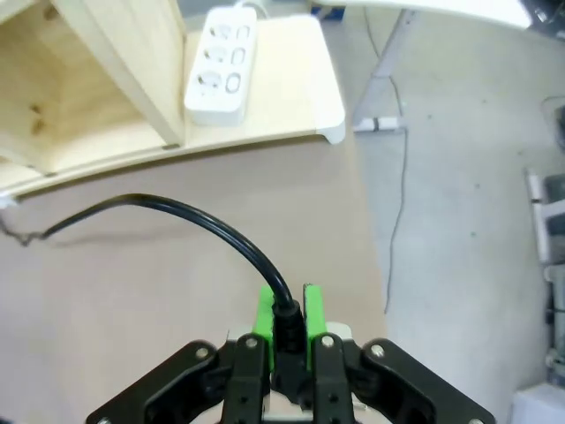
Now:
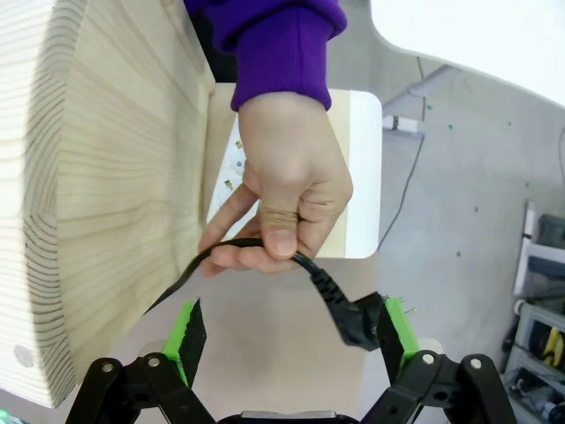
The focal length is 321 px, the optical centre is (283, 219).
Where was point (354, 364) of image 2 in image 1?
[366, 266]
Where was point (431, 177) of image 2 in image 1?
[424, 166]
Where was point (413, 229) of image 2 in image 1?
[420, 219]
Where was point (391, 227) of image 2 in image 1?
[398, 225]
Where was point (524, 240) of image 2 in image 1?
[535, 206]
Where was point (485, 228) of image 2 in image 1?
[491, 203]
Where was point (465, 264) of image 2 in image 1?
[483, 243]
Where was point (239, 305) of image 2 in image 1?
[230, 216]
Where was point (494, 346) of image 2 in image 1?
[537, 320]
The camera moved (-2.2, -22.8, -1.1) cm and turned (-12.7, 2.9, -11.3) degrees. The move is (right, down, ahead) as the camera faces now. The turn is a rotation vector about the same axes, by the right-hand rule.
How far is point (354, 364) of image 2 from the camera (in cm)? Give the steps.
In image 1: (366, 266)
Lens distortion: too large to triangulate
Depth ≈ 43.8 cm
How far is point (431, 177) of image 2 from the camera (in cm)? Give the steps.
In image 1: (424, 166)
Lens distortion: too large to triangulate
Depth ≈ 134.6 cm
